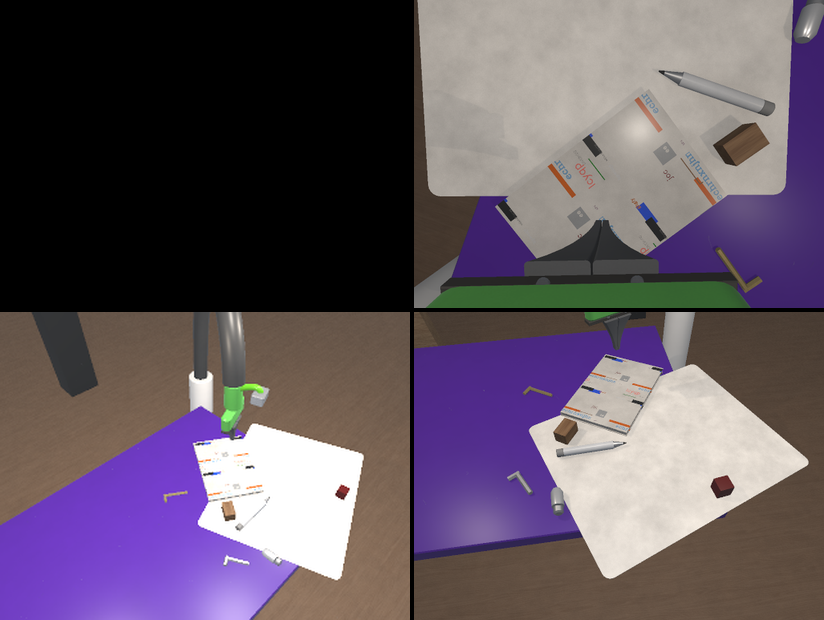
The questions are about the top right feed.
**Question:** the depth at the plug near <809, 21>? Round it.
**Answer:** 23 cm or so.

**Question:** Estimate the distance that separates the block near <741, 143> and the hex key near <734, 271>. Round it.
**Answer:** 15 cm

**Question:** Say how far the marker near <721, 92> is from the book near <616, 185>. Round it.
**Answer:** The distance is about 15 cm.

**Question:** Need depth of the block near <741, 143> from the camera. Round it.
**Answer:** I'd say 23 cm.

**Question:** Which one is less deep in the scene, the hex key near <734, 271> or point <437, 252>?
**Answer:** Pretty sure it's the hex key near <734, 271>.

